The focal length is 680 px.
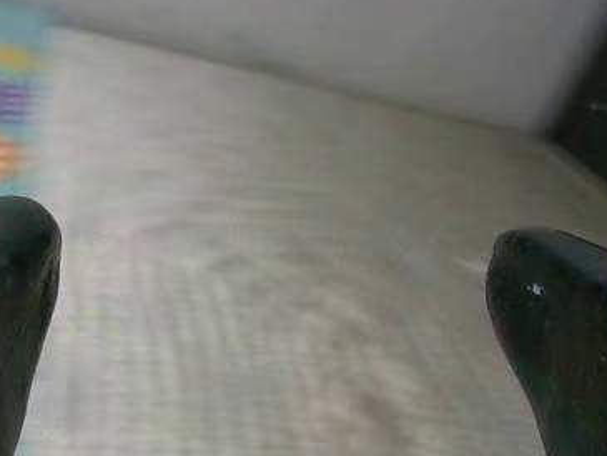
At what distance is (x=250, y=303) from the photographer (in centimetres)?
70.8

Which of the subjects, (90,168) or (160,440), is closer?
(160,440)

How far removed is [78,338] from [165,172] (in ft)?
1.147

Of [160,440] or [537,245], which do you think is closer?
[537,245]

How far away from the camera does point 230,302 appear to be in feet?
2.291

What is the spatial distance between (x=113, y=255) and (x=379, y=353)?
29.4cm

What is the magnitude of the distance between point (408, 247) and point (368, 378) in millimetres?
309

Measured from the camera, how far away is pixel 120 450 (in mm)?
498

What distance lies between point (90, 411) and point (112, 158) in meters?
0.422

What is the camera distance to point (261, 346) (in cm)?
65.8

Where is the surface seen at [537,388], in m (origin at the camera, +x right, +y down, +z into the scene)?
(0.031, 0.021, 0.094)

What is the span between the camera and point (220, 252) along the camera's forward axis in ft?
2.529

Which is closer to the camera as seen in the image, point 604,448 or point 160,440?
point 604,448

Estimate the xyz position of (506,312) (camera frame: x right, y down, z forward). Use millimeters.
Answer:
(29, 12, 101)

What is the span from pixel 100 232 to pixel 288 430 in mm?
297

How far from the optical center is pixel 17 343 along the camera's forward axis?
8.1cm

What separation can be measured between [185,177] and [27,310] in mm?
816

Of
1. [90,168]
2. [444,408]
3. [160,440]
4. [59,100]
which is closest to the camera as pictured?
[160,440]

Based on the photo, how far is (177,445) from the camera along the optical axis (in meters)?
0.522

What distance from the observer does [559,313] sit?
0.088 meters

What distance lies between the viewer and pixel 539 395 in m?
0.094

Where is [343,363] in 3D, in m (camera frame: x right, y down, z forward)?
(0.039, 0.134, 0.683)

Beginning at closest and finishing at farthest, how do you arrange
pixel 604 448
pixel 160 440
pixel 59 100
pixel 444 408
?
pixel 604 448 < pixel 160 440 < pixel 444 408 < pixel 59 100
